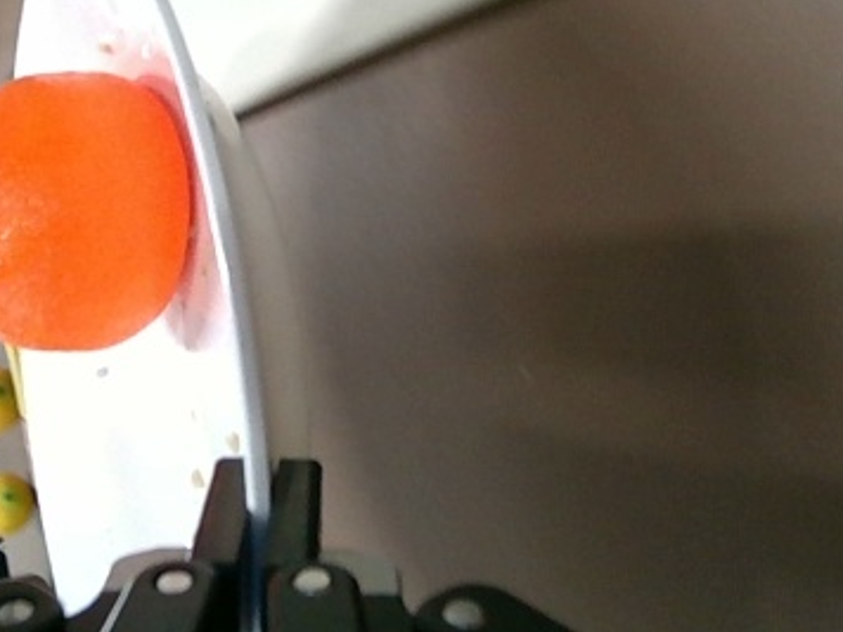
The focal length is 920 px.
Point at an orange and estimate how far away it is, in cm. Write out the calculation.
Position in the image: (72, 162)
Endpoints: (72, 74), (72, 349)
Span in the image = 349 - 74 = 275 px
Physical span ≈ 6.8 cm
Distance from the camera = focal length * physical span / span in the image = 920 * 6.8 / 275 = 22.7 cm
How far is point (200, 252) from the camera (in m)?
0.231
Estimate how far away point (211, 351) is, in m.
0.232
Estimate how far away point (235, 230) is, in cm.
15.4
